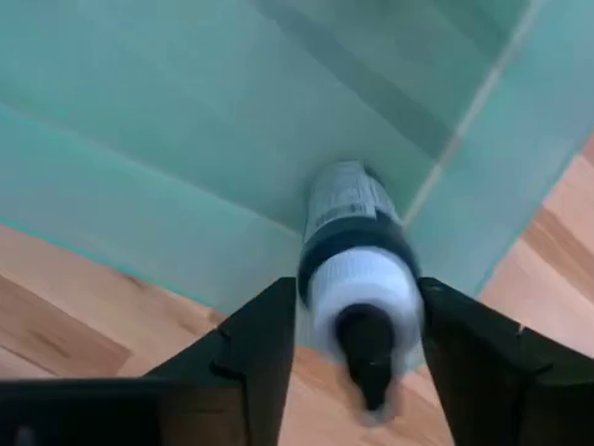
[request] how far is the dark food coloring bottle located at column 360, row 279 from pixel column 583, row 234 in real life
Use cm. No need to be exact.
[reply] About 16 centimetres apart.
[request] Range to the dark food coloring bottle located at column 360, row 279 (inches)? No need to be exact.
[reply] It's 3 inches away.
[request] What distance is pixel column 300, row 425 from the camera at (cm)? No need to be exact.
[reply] I'd estimate 24 centimetres.
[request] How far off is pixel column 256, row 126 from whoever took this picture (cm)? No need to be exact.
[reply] Roughly 17 centimetres.
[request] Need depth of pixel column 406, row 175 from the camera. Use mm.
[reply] Depth: 177 millimetres.
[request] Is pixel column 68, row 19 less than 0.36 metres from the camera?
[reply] yes
